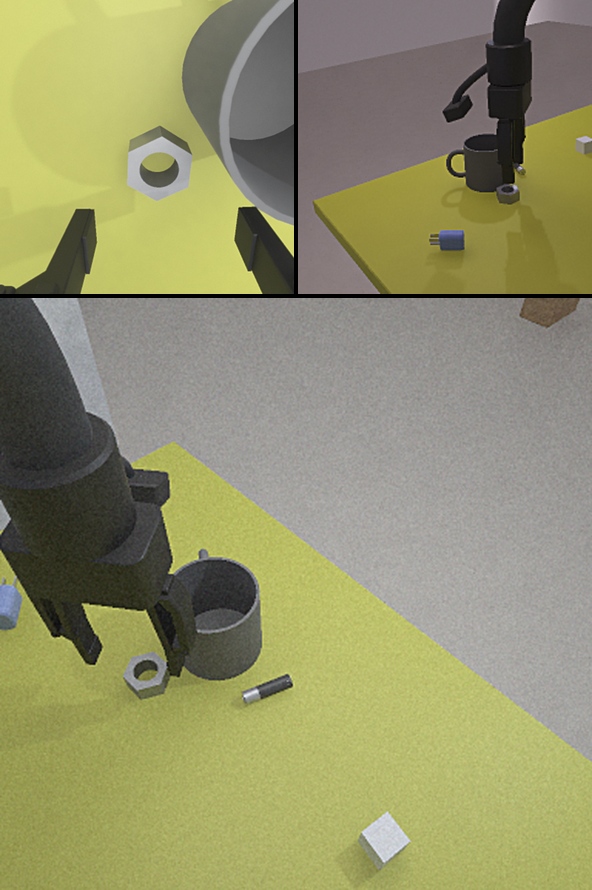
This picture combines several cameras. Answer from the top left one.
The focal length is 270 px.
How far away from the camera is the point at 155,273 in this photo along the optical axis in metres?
0.227

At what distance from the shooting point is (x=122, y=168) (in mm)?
189

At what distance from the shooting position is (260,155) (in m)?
0.154

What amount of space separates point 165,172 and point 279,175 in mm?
75

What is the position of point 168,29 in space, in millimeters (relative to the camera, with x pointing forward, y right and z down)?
(153, 12, -68)

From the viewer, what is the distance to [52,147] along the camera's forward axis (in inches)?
7.15

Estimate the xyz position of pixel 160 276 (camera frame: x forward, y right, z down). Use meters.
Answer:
(0.228, 0.011, 0.106)

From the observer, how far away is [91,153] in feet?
0.602

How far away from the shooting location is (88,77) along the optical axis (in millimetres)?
164

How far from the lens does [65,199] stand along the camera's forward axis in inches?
7.78

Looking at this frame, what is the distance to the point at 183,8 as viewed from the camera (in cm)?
14.9

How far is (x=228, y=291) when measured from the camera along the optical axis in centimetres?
23.6

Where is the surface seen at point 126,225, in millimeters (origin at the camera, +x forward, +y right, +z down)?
(208, -15, 59)
